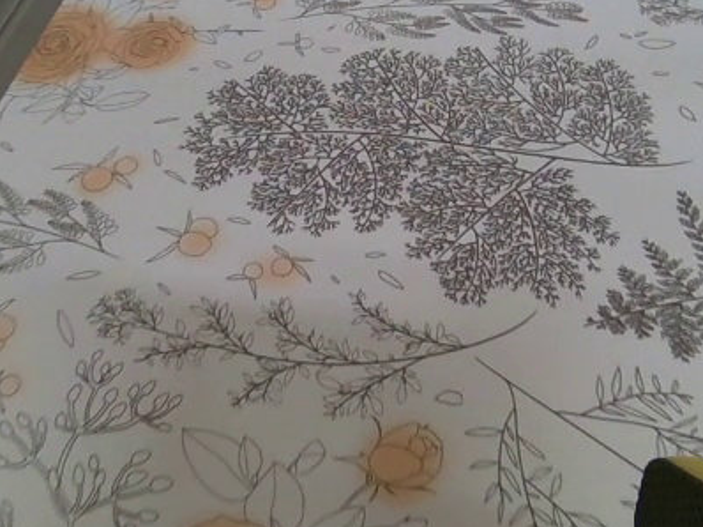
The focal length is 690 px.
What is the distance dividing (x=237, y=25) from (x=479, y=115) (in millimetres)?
104

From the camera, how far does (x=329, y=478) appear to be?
0.592ft

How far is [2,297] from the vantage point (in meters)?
0.21

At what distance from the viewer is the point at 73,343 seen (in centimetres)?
20.4

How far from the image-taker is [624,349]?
0.19m

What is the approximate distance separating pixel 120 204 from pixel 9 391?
0.07 m

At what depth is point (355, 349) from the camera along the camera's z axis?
0.649 ft

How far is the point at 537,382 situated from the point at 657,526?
96 mm

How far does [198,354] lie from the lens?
0.656 feet

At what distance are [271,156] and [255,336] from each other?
0.07 metres

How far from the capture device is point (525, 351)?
19.4 centimetres

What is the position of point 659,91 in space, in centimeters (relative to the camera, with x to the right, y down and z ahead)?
(10.2, -5.7, 23.6)

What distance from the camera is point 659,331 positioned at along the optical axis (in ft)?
0.64

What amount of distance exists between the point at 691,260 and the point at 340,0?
0.16 metres

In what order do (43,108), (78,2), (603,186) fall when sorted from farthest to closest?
(78,2), (43,108), (603,186)

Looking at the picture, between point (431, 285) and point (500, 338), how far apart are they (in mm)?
25

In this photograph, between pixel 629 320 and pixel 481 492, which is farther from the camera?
pixel 629 320

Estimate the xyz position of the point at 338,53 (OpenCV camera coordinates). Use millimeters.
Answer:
(-5, -79, 257)

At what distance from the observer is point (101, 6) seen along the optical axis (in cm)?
28.3

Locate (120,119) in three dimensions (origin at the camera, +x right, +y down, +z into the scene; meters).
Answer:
(-0.086, -0.054, 0.249)

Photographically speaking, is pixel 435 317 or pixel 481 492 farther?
pixel 435 317

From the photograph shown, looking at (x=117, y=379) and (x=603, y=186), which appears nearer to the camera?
(x=117, y=379)

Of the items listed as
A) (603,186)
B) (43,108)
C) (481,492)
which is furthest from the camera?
(43,108)
